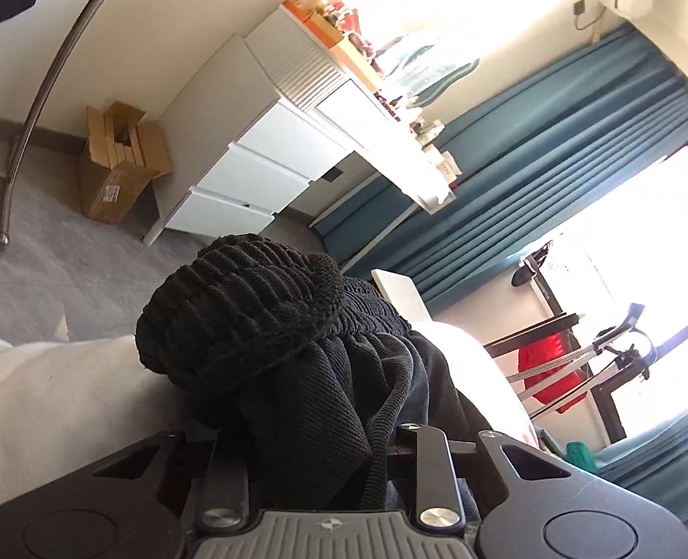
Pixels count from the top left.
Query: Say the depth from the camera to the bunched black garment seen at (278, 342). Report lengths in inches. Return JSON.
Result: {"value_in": 3.3}
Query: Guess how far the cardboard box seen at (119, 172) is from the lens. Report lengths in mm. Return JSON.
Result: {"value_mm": 874}
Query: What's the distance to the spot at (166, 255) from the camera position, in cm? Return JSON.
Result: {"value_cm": 111.0}
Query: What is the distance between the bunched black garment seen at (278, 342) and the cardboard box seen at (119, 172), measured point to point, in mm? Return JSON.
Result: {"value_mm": 1046}
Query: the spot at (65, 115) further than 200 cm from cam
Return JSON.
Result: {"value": false}
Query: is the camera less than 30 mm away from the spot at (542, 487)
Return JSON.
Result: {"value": false}
